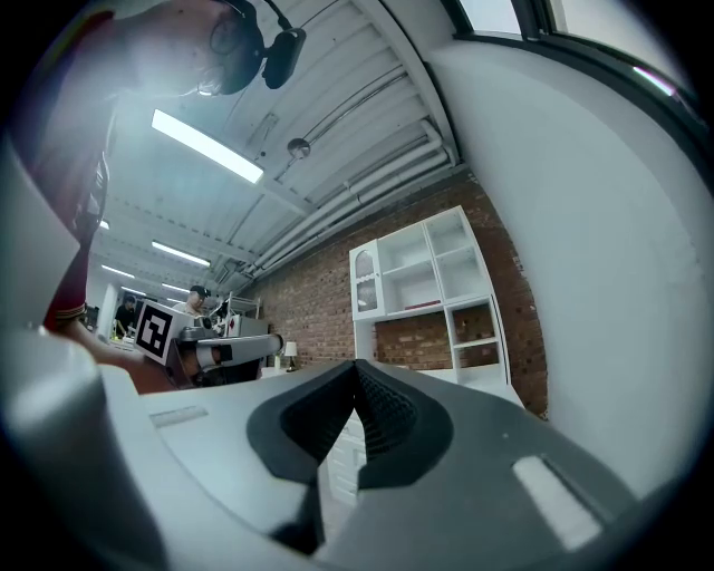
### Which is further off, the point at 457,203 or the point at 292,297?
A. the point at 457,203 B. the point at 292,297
B.

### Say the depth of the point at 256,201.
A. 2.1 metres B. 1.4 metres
A.

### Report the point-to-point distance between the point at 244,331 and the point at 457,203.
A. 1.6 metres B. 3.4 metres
B.

